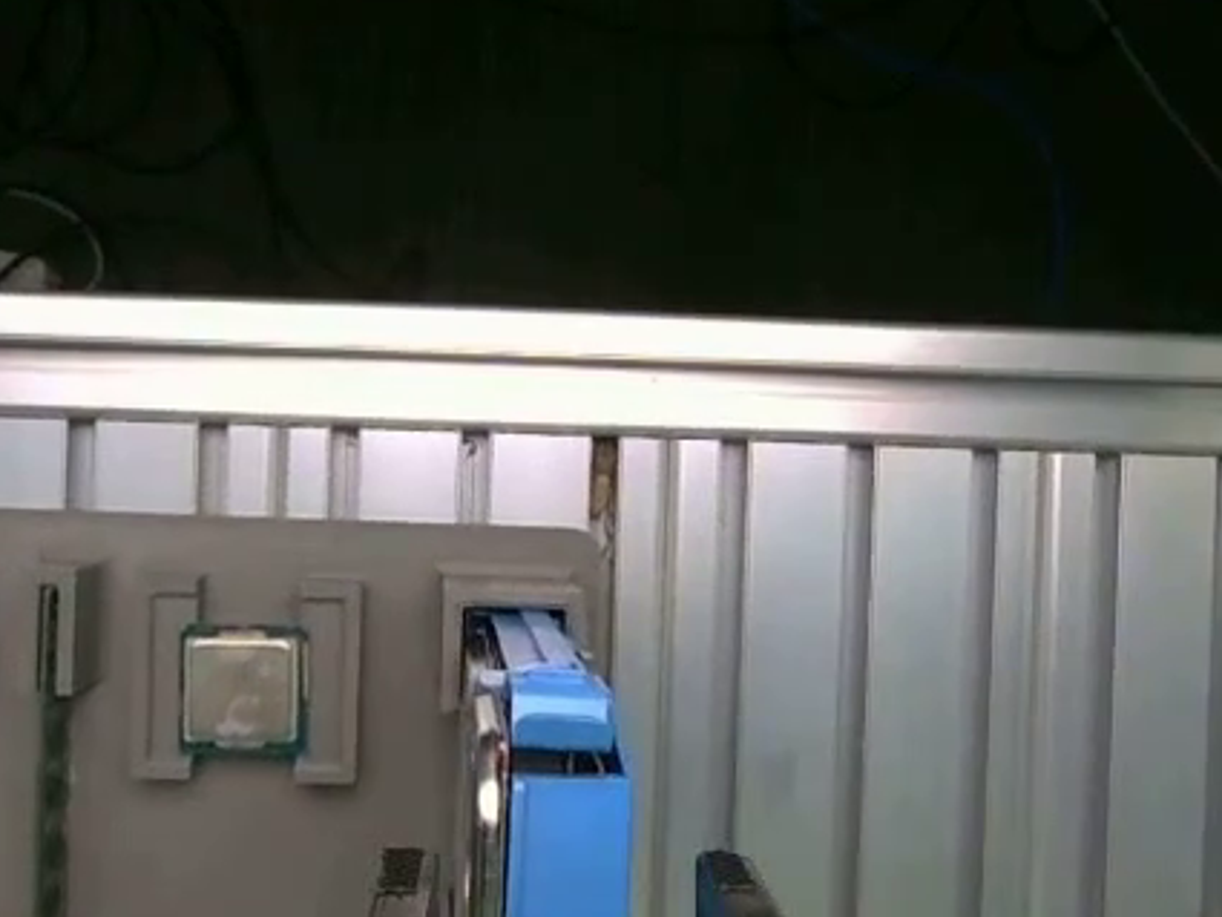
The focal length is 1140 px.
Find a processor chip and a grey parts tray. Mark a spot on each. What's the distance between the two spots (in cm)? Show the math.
Processor chip: at (242, 671), depth ≈ 32.4 cm
Grey parts tray: at (102, 826), depth ≈ 33.4 cm
Gap in the image plane ≈ 6.5 cm
Depth gap = 33.4 − 32.4 = 1.0 cm
Distance = √(gap in the image plane² + depth gap²) = √(6.5² + 1.0²) = 6.6 cm
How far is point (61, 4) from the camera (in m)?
1.169
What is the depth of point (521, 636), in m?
0.247
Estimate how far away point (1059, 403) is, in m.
0.355
